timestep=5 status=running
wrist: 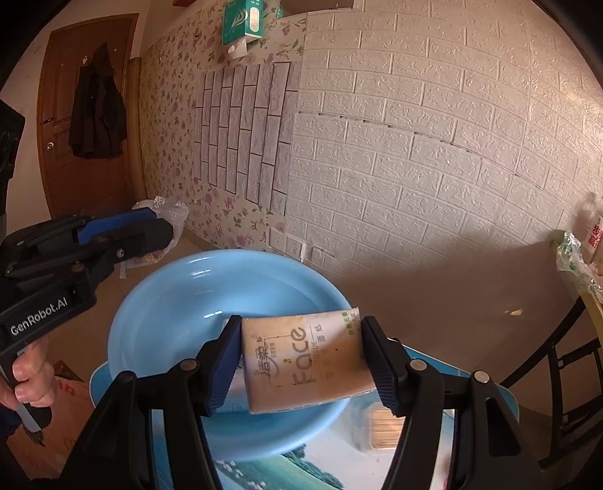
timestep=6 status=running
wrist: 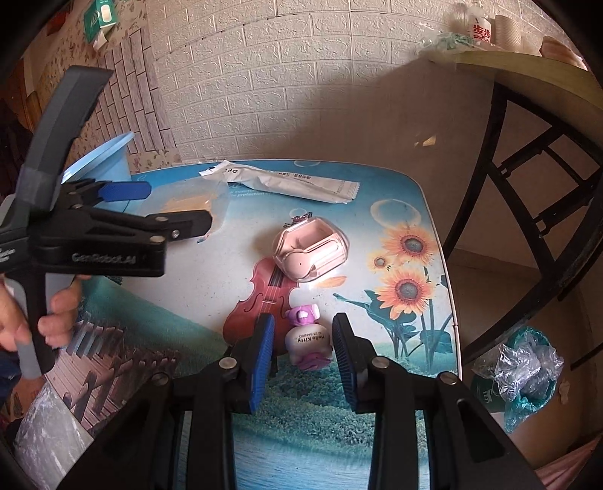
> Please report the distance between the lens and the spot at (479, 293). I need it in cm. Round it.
72 cm
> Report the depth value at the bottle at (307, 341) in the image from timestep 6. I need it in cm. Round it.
11 cm
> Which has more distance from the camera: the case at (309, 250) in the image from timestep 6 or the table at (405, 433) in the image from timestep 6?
the case
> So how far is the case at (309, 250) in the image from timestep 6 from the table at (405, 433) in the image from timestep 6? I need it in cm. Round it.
11 cm
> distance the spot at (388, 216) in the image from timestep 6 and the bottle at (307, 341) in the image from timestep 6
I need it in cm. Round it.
14 cm
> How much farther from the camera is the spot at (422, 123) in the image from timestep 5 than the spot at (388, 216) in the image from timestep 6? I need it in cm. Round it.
27 cm
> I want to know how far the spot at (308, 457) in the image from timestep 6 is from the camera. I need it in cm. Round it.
8 cm
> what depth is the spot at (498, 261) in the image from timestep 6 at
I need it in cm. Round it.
72 cm
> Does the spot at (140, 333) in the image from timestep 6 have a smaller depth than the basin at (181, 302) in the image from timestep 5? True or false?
true
